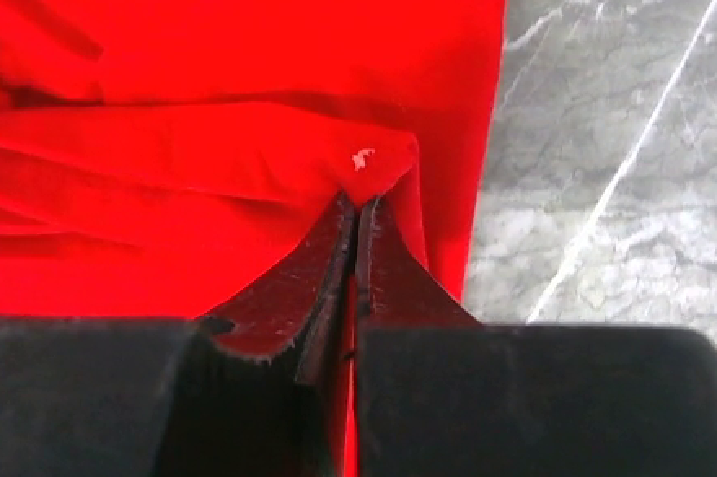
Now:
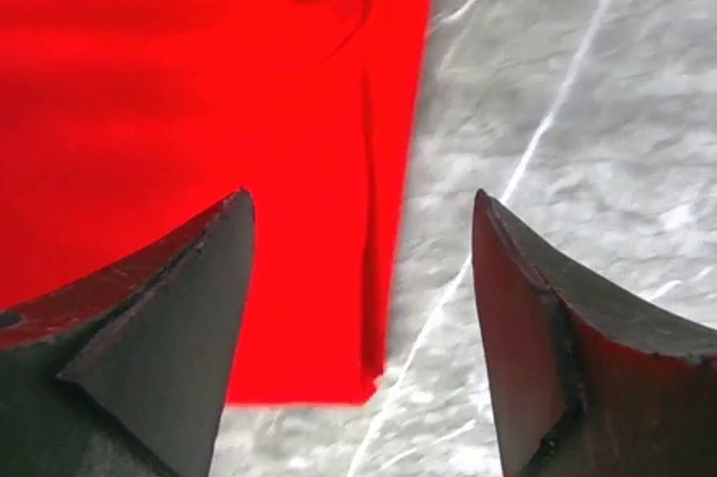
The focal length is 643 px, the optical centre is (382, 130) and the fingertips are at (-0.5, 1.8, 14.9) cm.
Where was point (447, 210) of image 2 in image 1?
[500, 278]
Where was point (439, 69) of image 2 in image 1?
[497, 109]
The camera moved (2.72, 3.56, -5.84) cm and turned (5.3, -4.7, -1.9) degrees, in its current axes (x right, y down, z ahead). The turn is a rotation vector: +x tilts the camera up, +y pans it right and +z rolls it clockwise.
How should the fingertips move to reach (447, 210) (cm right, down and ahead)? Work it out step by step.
Match in image 1: (500, 278)
Lens distortion: small
Without the rotation = (500, 278) rotated by (-5.3, 4.7, 1.9) degrees = (553, 351)
Disparity in y = 351 - 210 = 141 px
Pixels from centre = 351 - 130 = 221 px
Depth = (focal length * move down - pixels from centre * move ahead) / disparity = (643 * 3.56 - 221 * (-5.84)) / 141 = (2289.08 - (-1290.64)) / 141 = 3579.72 / 141 = 25.4 cm
Right of the camera = (x - centre x) * depth / focal length = (447 - 382) * 25.4 / 643 = 2.6 cm
Down from the camera = (y - centre y) * depth / focal length = (210 - 130) * 25.4 / 643 = 3.2 cm
Offset = (right, down, depth) - fingertips = (2.6, 3.2, 25.4) - (-0.5, 1.8, 14.9) = (3.1, 1.4, 10.5) cm
Between the fingers? no
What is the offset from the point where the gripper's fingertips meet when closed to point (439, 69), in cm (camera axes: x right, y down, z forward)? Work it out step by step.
Match in image 1: (497, 109)
Lens distortion: small
Without the rotation = (497, 109) rotated by (-5.3, 4.7, 1.9) degrees = (552, 174)
Disparity in x = 552 - 439 = 113 px
Pixels from centre = 552 - 382 = 170 px
Depth = (focal length * move right - pixels from centre * move ahead) / disparity = (643 * 2.72 - 170 * (-5.84)) / 113 = (1748.96 - (-992.8)) / 113 = 2741.76 / 113 = 24.3 cm
Right of the camera = (x - centre x) * depth / focal length = (439 - 382) * 24.3 / 643 = 2.2 cm
Down from the camera = (y - centre y) * depth / focal length = (69 - 130) * 24.3 / 643 = -2.3 cm
Offset = (right, down, depth) - fingertips = (2.2, -2.3, 24.3) - (-0.5, 1.8, 14.9) = (2.7, -4.1, 9.4) cm
Between the fingers? no
